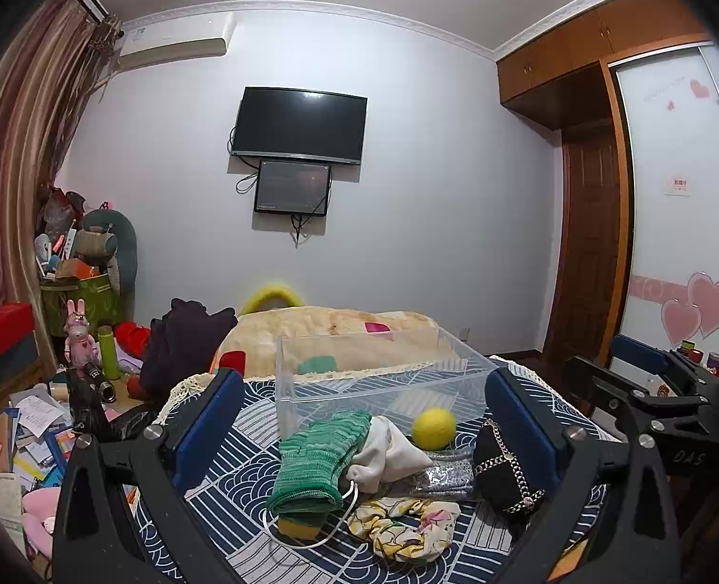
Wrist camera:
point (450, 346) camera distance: 419 millimetres
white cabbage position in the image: not in frame
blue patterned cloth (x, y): (233, 484)
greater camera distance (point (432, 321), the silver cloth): point (432, 321)
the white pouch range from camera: 209 millimetres
